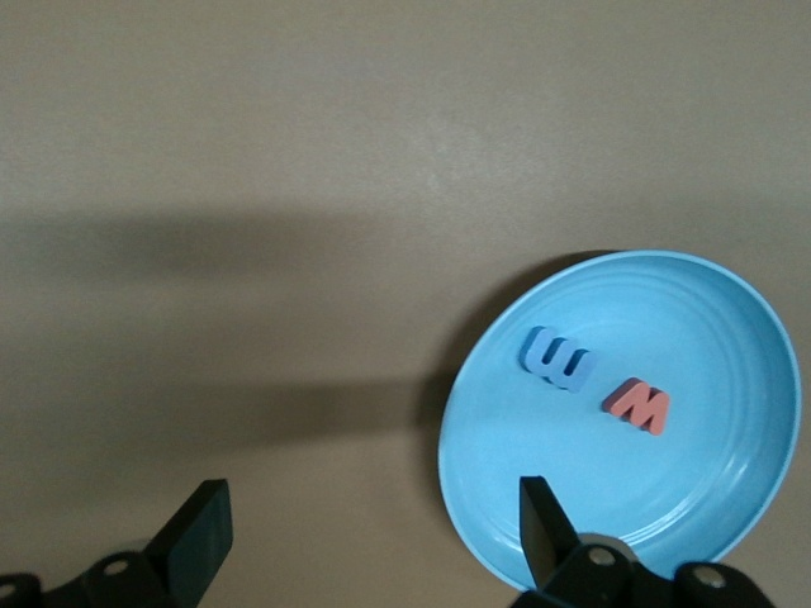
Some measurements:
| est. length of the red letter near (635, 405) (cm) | 3.3 |
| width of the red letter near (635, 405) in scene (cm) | 2.2 |
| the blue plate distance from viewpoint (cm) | 28.1 |
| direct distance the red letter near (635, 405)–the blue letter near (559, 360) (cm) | 5.1 |
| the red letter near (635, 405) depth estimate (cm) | 26.1 |
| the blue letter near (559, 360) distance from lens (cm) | 25.3 |
